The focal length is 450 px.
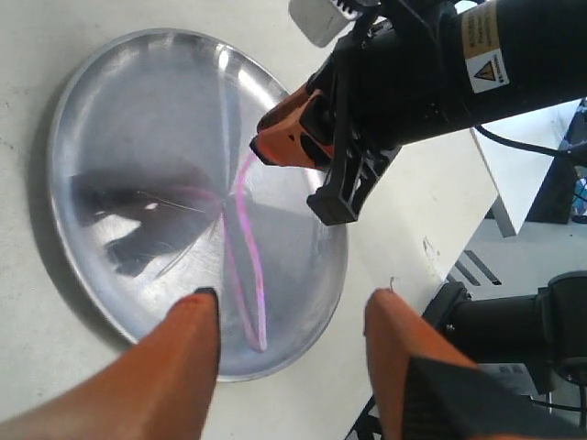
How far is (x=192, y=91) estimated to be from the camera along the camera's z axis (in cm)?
35.1

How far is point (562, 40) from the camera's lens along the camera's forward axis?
0.181 m

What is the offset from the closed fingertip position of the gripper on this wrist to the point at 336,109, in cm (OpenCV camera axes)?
(2.2, -8.0, 12.1)

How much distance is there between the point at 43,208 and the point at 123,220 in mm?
45

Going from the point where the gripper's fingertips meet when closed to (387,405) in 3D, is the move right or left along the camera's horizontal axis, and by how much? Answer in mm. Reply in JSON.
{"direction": "right", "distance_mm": 20}

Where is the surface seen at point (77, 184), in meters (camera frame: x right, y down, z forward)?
(-0.125, -0.009, 0.265)

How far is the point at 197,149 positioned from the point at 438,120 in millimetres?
185

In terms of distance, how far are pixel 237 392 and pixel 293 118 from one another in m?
0.192

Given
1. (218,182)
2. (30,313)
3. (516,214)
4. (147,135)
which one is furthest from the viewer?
(516,214)

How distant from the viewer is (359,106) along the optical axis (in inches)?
9.53

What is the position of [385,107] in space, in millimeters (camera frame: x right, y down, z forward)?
(49, -48, 236)

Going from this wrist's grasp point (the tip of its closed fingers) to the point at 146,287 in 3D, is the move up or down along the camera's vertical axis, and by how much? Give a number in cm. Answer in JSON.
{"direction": "down", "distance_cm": 2.3}

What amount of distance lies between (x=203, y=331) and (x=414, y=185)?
20.49 inches

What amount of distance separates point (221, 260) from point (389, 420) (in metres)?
0.242

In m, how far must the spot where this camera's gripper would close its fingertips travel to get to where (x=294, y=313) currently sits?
0.252

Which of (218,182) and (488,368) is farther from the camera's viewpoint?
(488,368)

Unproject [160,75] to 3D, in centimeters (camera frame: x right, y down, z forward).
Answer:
(-9.6, -9.0, 33.1)

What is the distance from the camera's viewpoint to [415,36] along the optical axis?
0.210m

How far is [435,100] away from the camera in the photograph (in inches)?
8.75

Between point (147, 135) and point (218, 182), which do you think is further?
point (218, 182)

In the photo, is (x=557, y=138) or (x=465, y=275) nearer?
(x=557, y=138)

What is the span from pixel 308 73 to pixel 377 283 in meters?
0.232

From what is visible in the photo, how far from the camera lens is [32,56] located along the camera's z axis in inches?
10.72

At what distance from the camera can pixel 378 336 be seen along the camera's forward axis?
0.109 meters

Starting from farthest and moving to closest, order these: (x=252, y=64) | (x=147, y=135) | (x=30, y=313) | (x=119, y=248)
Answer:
(x=252, y=64), (x=147, y=135), (x=119, y=248), (x=30, y=313)

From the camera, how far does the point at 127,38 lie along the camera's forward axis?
30.9 cm

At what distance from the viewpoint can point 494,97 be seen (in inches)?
8.21
